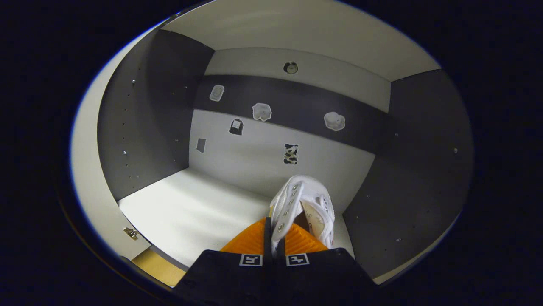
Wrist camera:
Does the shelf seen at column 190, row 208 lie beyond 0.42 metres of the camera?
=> No.
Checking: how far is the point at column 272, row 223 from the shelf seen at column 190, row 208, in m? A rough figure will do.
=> About 0.21 metres.
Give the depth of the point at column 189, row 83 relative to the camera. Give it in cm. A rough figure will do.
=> About 25 centimetres.
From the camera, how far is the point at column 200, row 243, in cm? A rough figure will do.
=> About 15 centimetres.
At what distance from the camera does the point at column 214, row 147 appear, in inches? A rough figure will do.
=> About 13 inches.
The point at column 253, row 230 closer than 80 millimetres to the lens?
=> No.
